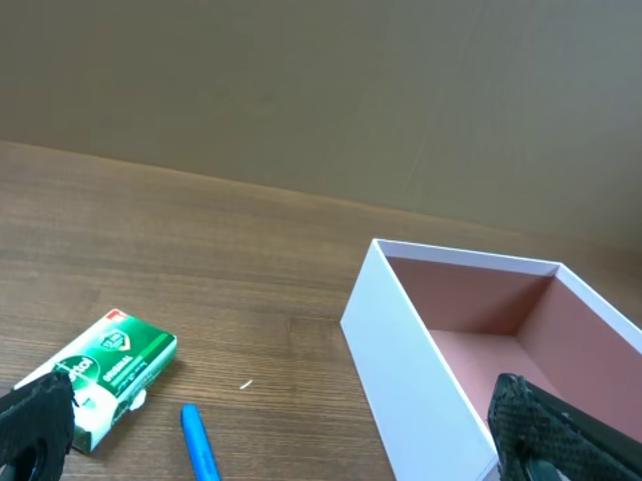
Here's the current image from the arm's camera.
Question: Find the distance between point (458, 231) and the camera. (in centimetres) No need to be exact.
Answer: 67 centimetres

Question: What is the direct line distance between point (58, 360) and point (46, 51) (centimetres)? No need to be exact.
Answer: 42 centimetres

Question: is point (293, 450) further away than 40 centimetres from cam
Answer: nope

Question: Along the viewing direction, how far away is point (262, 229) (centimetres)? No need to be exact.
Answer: 51 centimetres

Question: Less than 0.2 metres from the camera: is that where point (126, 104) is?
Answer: nope

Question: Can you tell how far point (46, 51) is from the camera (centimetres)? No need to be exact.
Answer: 49 centimetres

